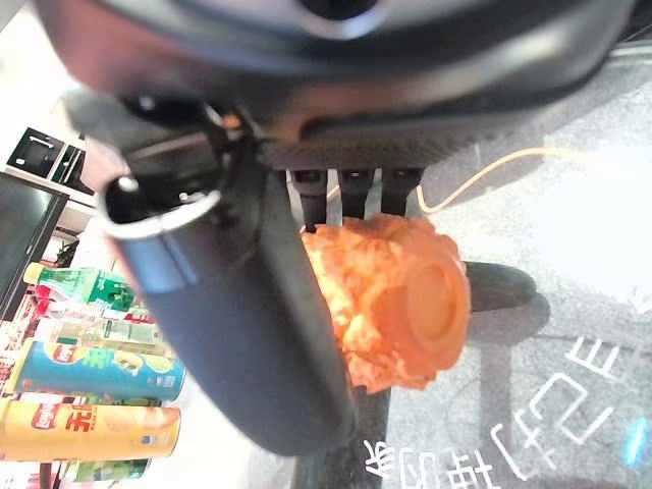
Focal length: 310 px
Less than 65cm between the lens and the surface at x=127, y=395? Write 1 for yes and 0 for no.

1

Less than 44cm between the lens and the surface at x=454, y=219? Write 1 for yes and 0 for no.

1

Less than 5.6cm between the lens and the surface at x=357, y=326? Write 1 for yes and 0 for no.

0

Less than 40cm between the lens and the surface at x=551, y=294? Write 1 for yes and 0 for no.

1

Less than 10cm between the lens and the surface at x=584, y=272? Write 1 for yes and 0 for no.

0

